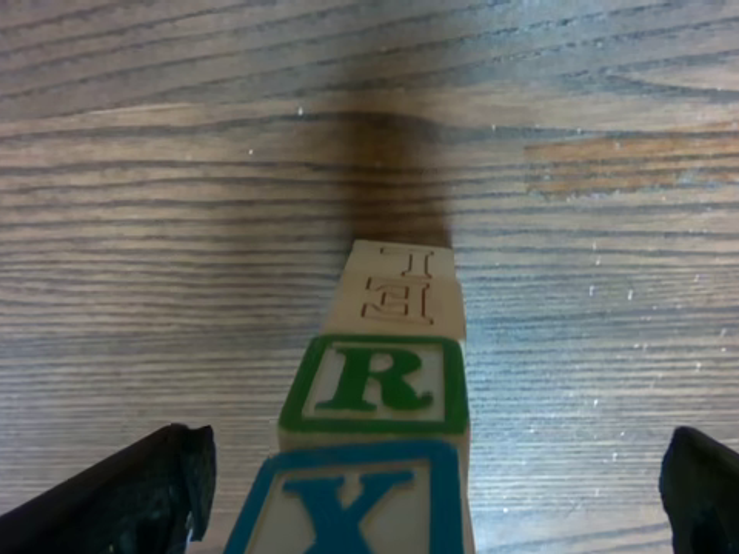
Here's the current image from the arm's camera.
For this image, is the surface at (96, 151) less than 9.6 cm away from the camera? Reply YES or NO.

NO

Does the camera see the surface at (26, 477) at a greater distance than the tower @ (384, 403)? Reply YES or NO.

YES

Distance from the surface at (648, 420) to the surface at (438, 476) (centimeters)?

The Euclidean distance from the surface at (438, 476) to the surface at (648, 420) measures 13.9 cm.

